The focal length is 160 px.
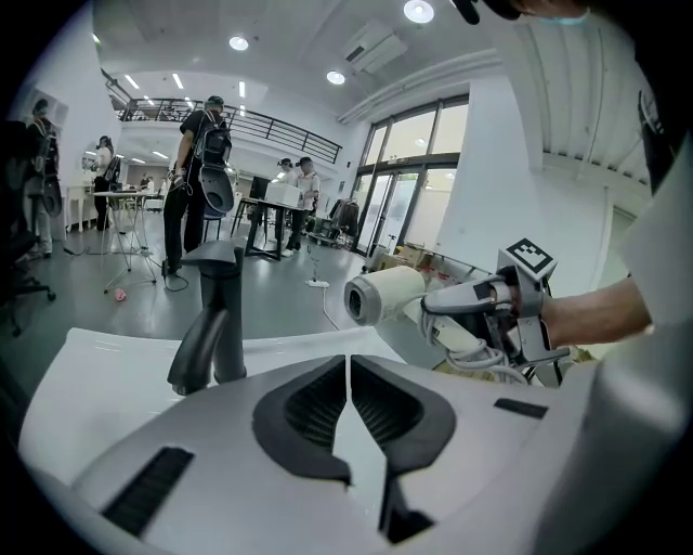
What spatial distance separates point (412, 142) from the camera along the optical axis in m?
3.109

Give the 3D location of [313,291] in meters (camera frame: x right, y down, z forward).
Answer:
(-0.315, 0.138, 1.578)

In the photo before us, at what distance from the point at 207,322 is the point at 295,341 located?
0.183 meters

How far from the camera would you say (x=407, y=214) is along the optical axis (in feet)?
10.450

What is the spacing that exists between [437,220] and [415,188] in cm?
90.8

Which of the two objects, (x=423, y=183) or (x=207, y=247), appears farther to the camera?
(x=423, y=183)

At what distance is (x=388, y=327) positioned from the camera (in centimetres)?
137.6

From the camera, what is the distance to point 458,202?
2101 millimetres

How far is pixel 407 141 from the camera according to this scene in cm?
321.8

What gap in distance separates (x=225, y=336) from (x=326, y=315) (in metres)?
1.116

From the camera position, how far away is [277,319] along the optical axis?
103.1 cm

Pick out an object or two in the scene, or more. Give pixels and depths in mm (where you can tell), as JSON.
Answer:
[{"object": "hall", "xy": [199, 163]}, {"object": "dryer", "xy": [382, 295], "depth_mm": 202}, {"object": "faucet", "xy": [211, 315], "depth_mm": 114}]

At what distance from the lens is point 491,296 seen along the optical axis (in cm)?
14.7

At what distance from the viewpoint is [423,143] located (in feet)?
9.358

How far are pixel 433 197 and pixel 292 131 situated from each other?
473.7 cm

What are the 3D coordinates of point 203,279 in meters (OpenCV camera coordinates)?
(-0.125, 0.002, 0.117)

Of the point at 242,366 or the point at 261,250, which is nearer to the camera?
the point at 242,366

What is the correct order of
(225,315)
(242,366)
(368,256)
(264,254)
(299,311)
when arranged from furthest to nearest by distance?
1. (368,256)
2. (264,254)
3. (299,311)
4. (242,366)
5. (225,315)
